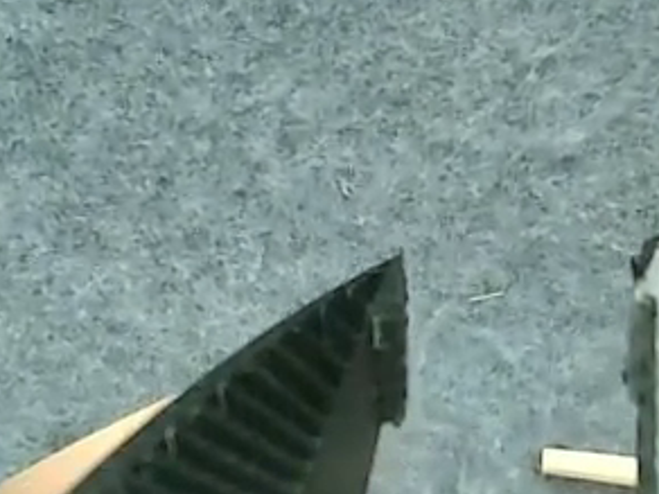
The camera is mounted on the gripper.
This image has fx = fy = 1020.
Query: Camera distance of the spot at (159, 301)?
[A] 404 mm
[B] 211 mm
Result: [B] 211 mm
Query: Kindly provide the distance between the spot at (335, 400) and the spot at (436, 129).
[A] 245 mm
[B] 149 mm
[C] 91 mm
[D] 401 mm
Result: [C] 91 mm
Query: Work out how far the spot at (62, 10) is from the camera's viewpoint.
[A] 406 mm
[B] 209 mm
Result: [B] 209 mm
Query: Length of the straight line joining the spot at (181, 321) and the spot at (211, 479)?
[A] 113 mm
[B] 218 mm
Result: [A] 113 mm
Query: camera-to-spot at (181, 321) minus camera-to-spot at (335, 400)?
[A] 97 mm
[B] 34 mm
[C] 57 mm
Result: [A] 97 mm
